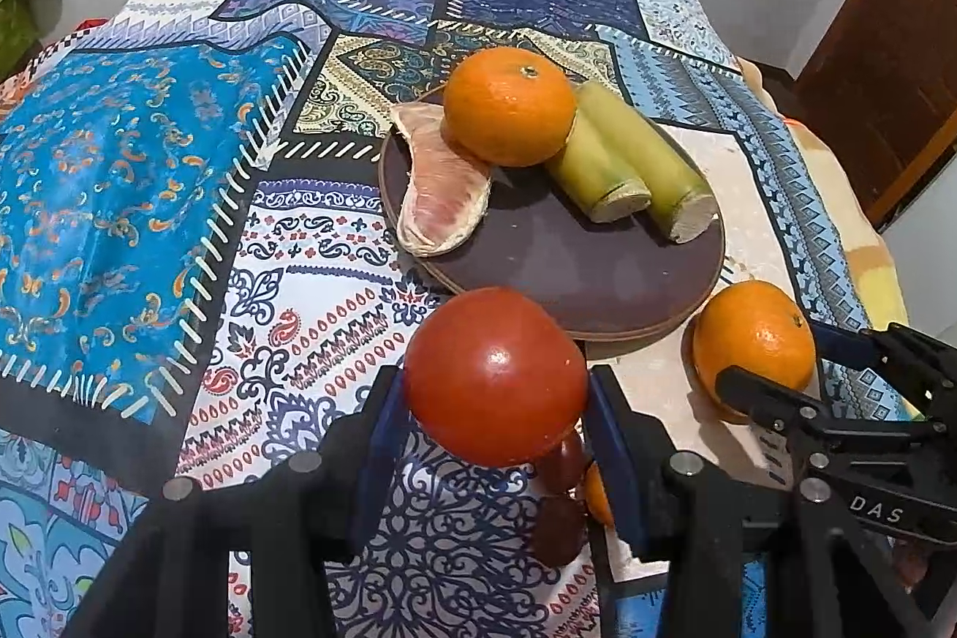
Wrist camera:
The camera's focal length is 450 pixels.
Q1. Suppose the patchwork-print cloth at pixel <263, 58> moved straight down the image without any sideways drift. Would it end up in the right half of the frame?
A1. no

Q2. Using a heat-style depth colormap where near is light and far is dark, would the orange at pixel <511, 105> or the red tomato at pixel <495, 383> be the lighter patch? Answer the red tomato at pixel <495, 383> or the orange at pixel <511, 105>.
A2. the red tomato

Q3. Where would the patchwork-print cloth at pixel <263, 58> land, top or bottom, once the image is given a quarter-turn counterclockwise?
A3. bottom

